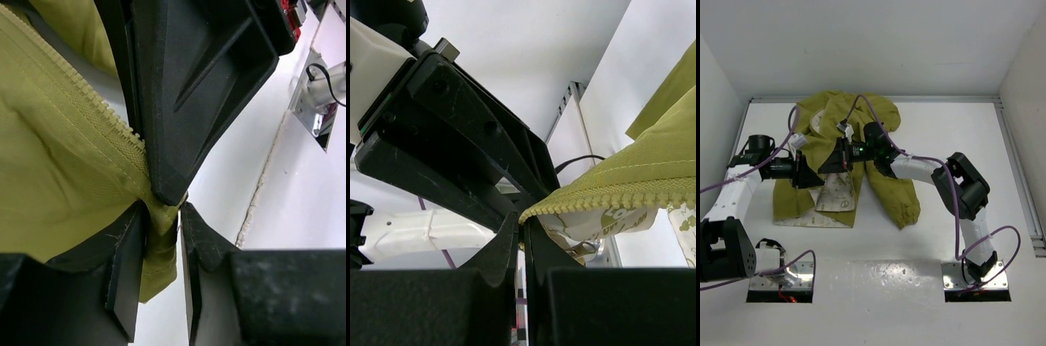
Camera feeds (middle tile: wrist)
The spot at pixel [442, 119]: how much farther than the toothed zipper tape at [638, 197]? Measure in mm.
57 millimeters
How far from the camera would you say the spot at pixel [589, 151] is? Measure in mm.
519 millimeters
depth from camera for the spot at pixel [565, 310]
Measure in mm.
31 millimeters
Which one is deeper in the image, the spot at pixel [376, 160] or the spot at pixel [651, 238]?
The spot at pixel [651, 238]
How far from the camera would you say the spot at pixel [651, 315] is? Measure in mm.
30 millimeters
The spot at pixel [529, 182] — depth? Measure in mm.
156 millimeters
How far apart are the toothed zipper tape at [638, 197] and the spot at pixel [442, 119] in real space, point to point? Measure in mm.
109 millimeters
